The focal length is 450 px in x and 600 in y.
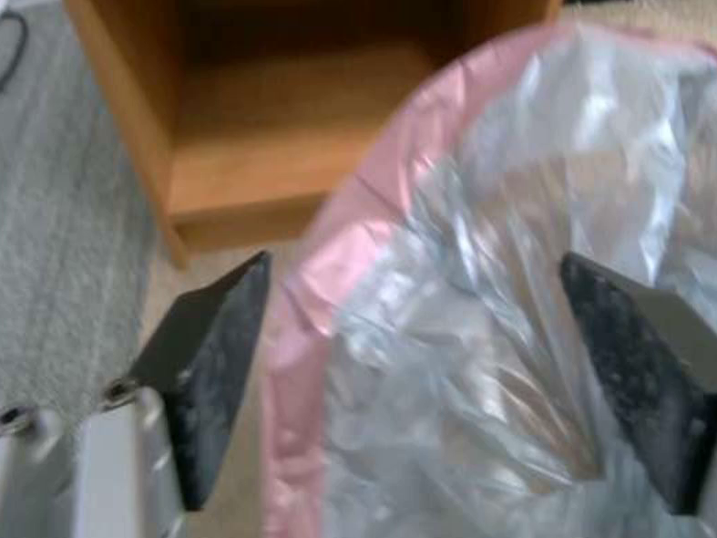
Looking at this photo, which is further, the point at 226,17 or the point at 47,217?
the point at 226,17

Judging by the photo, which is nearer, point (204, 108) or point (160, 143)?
point (160, 143)

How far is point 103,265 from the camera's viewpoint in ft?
1.705

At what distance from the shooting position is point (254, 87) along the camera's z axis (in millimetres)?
551

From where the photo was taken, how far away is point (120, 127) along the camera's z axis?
388 mm

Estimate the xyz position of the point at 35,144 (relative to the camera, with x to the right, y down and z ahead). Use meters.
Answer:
(-0.438, -0.127, 0.614)

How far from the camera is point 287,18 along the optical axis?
2.026ft

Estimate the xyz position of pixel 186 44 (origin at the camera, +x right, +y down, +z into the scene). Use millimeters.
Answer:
(-224, -220, 585)

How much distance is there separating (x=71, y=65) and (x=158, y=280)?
373mm

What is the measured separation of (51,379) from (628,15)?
92.7 centimetres

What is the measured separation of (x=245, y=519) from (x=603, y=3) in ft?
2.720

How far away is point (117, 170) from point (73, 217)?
2.77 inches

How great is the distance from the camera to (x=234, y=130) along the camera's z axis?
517 millimetres

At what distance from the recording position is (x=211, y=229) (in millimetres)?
495

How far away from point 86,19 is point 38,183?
0.329m

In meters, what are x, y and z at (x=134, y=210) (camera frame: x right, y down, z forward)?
(-0.277, -0.055, 0.558)

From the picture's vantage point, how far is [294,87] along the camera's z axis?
0.551 metres

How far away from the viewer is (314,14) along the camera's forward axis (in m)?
0.621

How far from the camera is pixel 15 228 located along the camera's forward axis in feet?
1.788

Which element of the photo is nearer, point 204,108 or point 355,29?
point 204,108

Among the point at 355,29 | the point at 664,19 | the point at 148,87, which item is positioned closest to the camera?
the point at 148,87

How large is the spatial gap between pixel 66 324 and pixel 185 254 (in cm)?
13.5

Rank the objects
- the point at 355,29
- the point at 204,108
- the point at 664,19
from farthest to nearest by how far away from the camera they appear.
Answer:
1. the point at 664,19
2. the point at 355,29
3. the point at 204,108
